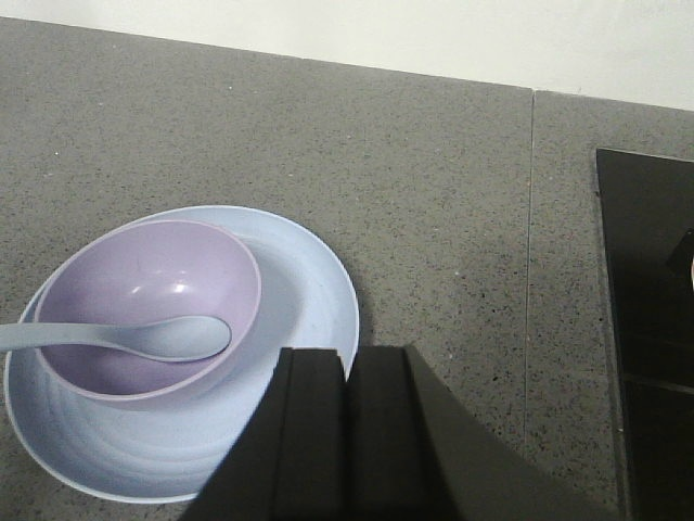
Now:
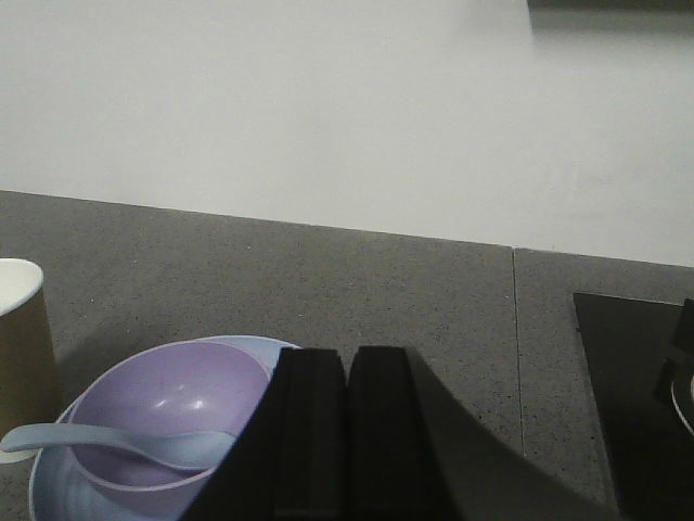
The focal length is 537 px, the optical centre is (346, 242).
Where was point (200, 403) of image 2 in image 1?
[181, 286]
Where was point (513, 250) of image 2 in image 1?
[533, 93]
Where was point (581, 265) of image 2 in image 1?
[609, 113]
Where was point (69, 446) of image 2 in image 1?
[41, 348]
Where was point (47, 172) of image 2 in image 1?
out of view
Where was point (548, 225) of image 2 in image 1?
[578, 63]
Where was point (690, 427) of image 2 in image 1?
out of view
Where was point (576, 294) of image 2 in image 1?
[599, 151]
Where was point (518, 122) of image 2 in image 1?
out of view
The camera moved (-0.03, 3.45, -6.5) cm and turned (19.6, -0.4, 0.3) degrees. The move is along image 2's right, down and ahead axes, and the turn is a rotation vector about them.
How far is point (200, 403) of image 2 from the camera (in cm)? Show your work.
Same point in image 1: (181, 286)
Lens distortion: small
Without the rotation = (181, 286) rotated by (-19.6, 0.4, -0.3) degrees = (171, 485)
Parallax in y = 485 - 403 = 82 px
Pixels from centre = 485 - 242 = 243 px
Depth = (focal length * move down - pixels from centre * move ahead) / parallax = (537 * 3.45 - 243 * (-6.5)) / 82 = (1852.65 - (-1579.5)) / 82 = 3432.15 / 82 = 41.9 cm
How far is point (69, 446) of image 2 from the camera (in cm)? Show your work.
Same point in image 1: (41, 348)
Lens distortion: small
Without the rotation = (41, 348) rotated by (-19.6, 0.4, -0.3) degrees = (4, 563)
Parallax in y = 563 - 446 = 117 px
Pixels from centre = 563 - 242 = 321 px
Depth = (focal length * move down - pixels from centre * move ahead) / parallax = (537 * 3.45 - 321 * (-6.5)) / 117 = (1852.65 - (-2086.5)) / 117 = 3939.15 / 117 = 33.7 cm
